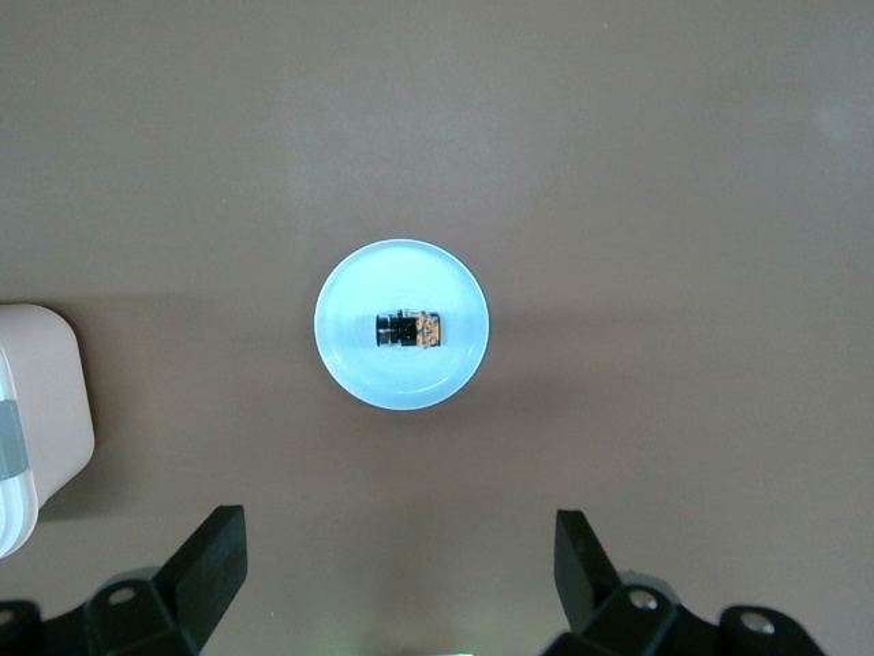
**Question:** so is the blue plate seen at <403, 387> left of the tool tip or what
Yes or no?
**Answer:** yes

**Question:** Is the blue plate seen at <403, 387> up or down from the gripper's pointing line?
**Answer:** down

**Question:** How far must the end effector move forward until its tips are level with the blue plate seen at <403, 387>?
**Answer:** 0.428m

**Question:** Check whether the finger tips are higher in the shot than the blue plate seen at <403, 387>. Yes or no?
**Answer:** no

